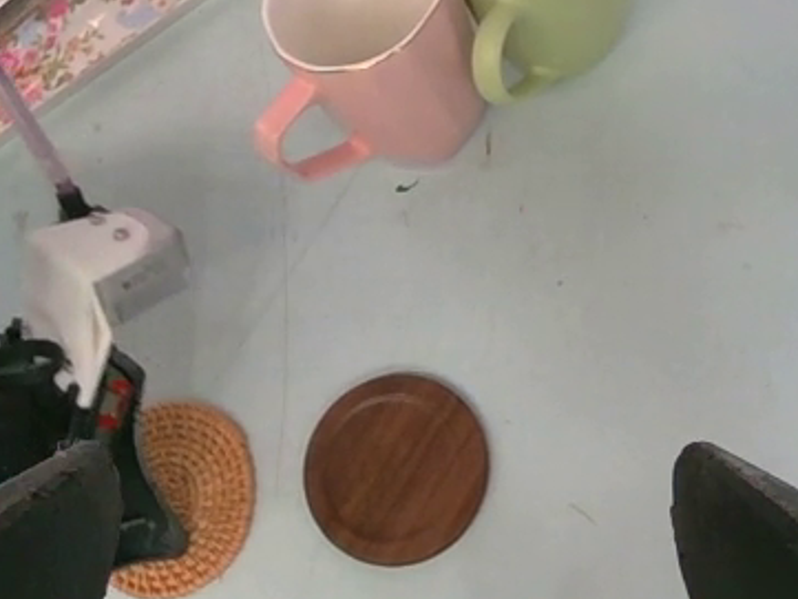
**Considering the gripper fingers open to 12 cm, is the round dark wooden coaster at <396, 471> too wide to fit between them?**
no

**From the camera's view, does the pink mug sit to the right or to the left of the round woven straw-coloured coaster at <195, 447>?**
right

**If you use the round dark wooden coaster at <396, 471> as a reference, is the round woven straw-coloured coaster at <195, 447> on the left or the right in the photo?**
left

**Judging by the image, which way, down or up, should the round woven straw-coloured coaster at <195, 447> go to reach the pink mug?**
up

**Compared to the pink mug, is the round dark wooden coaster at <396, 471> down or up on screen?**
down

